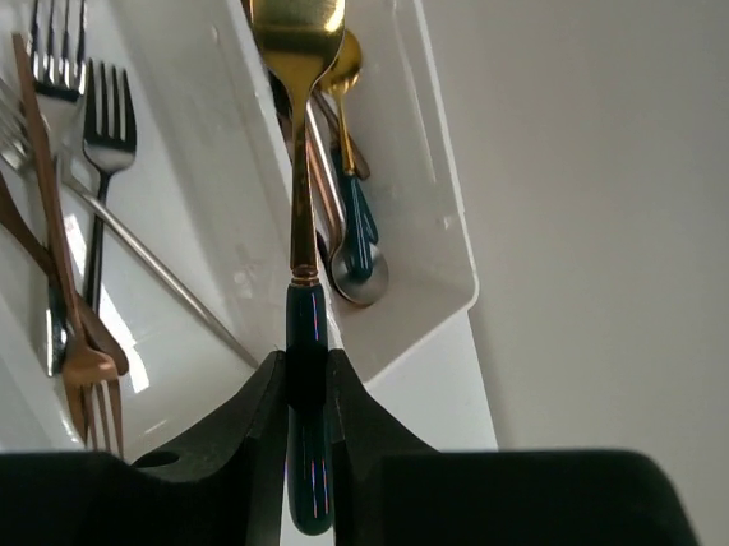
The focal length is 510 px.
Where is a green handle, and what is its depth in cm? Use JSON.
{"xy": [308, 427], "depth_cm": 13.9}
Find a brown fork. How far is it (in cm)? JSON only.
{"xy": [90, 369], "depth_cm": 27.0}
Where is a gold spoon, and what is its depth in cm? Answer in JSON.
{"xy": [296, 22], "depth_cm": 12.2}
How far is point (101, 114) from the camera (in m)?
0.260
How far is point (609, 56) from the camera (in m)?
0.339
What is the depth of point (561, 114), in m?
0.378
